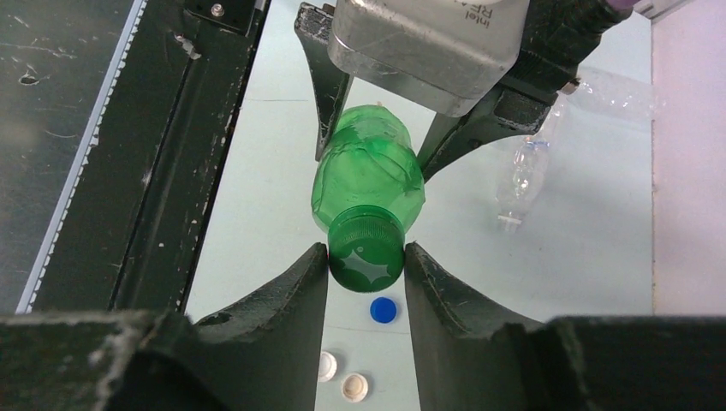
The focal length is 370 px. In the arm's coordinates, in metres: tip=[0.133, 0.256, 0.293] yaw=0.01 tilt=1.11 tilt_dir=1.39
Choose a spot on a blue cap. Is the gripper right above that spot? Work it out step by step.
Blue cap: at (382, 306)
Where the gripper would land: (364, 250)
Error right in the picture: about 0.123 m
Error up in the picture: about -0.044 m
Picture right, in the arm's axes = (cos(yaw), sin(yaw)) = (cos(0.01), sin(0.01)) = (1.000, 0.010)
Picture up, in the arm's axes = (-sin(yaw), cos(yaw)) = (-0.010, 1.000)
Move = error right * picture right + error up * picture up = 0.123 * (1.000, 0.010) + (-0.044) * (-0.010, 1.000) = (0.123, -0.043) m
Goal = tip + move = (0.133, 0.256) + (0.123, -0.043) = (0.256, 0.213) m
Distance to move = sqrt(0.123^2 + (-0.043)^2) = 0.130 m
Lined up (within 0.02 m)? 0.130 >= 0.02, so no
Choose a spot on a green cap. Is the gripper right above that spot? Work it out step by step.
Green cap: at (366, 230)
Where the gripper would land: (364, 250)
Error right in the picture: about -0.004 m
Error up in the picture: about 0.006 m
Picture right, in the arm's axes = (cos(yaw), sin(yaw)) = (cos(0.01), sin(0.01)) = (1.000, 0.010)
Picture up, in the arm's axes = (-sin(yaw), cos(yaw)) = (-0.010, 1.000)
Move = error right * picture right + error up * picture up = -0.004 * (1.000, 0.010) + 0.006 * (-0.010, 1.000) = (-0.004, 0.006) m
Goal = tip + move = (0.133, 0.256) + (-0.004, 0.006) = (0.129, 0.262) m
Distance to move = sqrt((-0.004)^2 + 0.006^2) = 0.007 m
Lined up (within 0.02 m)? 0.007 < 0.02, so yes
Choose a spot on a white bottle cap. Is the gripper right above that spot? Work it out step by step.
White bottle cap: at (329, 363)
Where the gripper would land: (364, 250)
Error right in the picture: about 0.060 m, ignoring height (the point only appears left of the landing spot because of the viewpoint)
Error up in the picture: about -0.106 m
Picture right, in the arm's axes = (cos(yaw), sin(yaw)) = (cos(0.01), sin(0.01)) = (1.000, 0.010)
Picture up, in the arm's axes = (-sin(yaw), cos(yaw)) = (-0.010, 1.000)
Move = error right * picture right + error up * picture up = 0.060 * (1.000, 0.010) + (-0.106) * (-0.010, 1.000) = (0.061, -0.105) m
Goal = tip + move = (0.133, 0.256) + (0.061, -0.105) = (0.194, 0.151) m
Distance to move = sqrt(0.061^2 + (-0.105)^2) = 0.121 m
Lined up (within 0.02 m)? 0.121 >= 0.02, so no
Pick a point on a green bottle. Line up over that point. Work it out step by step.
Green bottle: at (369, 193)
Where the gripper would land: (364, 250)
Error right in the picture: about 0.008 m
Error up in the picture: about 0.028 m
Picture right, in the arm's axes = (cos(yaw), sin(yaw)) = (cos(0.01), sin(0.01)) = (1.000, 0.010)
Picture up, in the arm's axes = (-sin(yaw), cos(yaw)) = (-0.010, 1.000)
Move = error right * picture right + error up * picture up = 0.008 * (1.000, 0.010) + 0.028 * (-0.010, 1.000) = (0.008, 0.028) m
Goal = tip + move = (0.133, 0.256) + (0.008, 0.028) = (0.141, 0.284) m
Distance to move = sqrt(0.008^2 + 0.028^2) = 0.029 m
Lined up already (within 0.02 m)? 0.029 >= 0.02, so no
